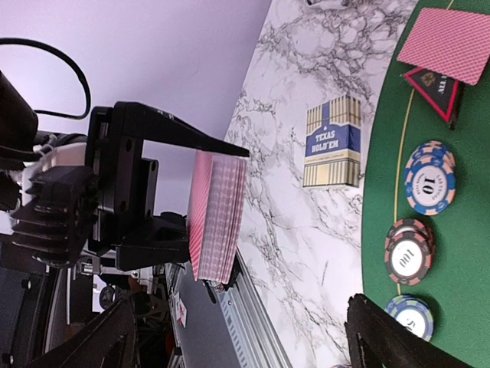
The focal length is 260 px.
- fingertip plane to the triangular red-black marker at (x=441, y=90): 10.0 cm
- in-plane offset from the gripper's centerline to the red-backed card at (x=448, y=41): Right: 16.2 cm and up: 12.4 cm
- Up/down (gripper camera) from the gripper axis to the triangular red-black marker at (x=441, y=90): Up
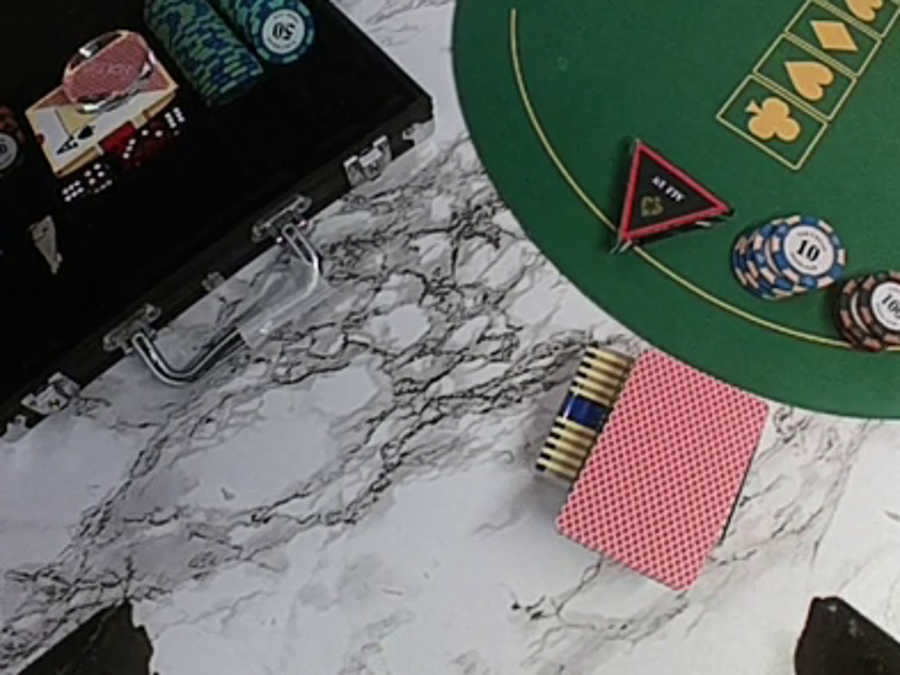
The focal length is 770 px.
- fingertip plane to the triangular marker at (x=665, y=202): 30.2 cm
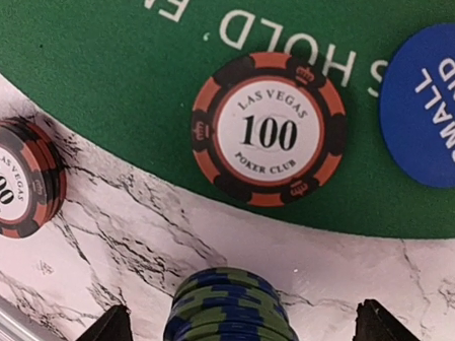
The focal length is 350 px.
- fingertip plane to the blue button at (x=446, y=93): 2.4 cm
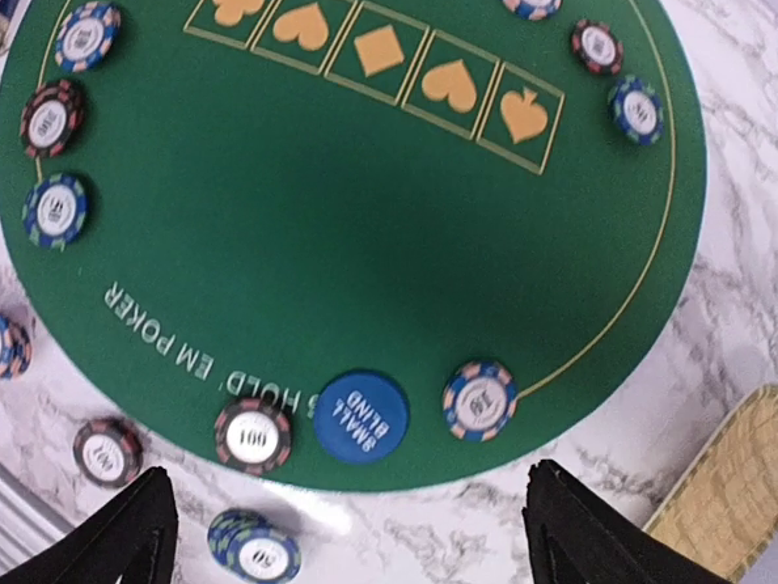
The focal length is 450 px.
- fingertip plane to the blue button at (x=360, y=420): 10.4 cm
